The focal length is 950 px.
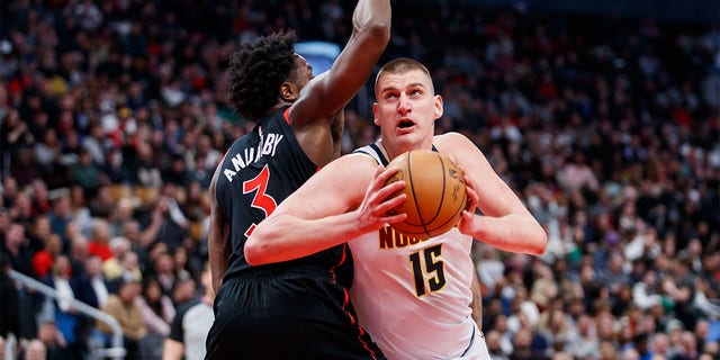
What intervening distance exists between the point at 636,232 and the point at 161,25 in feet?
29.3

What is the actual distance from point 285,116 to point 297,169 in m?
0.27

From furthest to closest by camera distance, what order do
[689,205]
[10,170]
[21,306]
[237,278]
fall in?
1. [689,205]
2. [10,170]
3. [21,306]
4. [237,278]

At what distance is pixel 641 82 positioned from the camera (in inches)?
895

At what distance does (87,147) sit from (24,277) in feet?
10.8

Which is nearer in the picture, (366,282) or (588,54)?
(366,282)

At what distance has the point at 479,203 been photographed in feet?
12.7

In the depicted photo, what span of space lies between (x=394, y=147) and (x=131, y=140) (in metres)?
8.95

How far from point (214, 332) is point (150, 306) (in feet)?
20.5

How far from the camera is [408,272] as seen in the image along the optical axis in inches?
154

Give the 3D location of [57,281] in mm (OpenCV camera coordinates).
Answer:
(-2975, 1003, 9383)

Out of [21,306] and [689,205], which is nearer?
[21,306]

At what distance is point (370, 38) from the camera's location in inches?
149

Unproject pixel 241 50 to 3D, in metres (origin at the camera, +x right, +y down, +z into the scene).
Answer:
(-0.58, -0.63, 4.64)

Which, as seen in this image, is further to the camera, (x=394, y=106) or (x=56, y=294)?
(x=56, y=294)

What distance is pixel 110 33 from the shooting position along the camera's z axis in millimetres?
14992

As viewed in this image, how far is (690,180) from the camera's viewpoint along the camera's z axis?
18.9 metres

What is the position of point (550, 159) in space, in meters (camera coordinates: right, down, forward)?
(3.61, -0.39, 18.02)

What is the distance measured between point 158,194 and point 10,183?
1.98 meters

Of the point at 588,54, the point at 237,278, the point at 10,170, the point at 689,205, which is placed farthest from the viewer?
the point at 588,54

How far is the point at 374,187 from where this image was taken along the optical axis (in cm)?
325

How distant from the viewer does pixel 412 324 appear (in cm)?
398

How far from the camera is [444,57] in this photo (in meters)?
20.5
